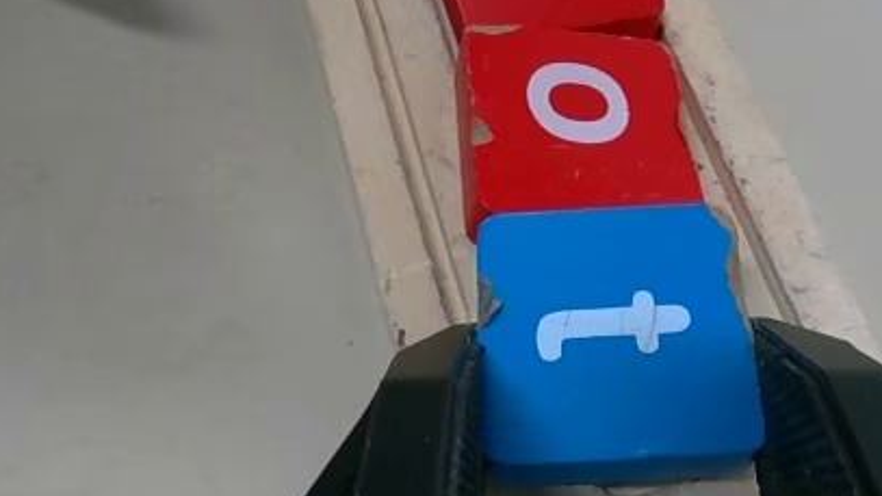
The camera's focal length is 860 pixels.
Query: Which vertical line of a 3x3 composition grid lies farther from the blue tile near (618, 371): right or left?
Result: left
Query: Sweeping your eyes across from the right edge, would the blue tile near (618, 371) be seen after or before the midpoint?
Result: before
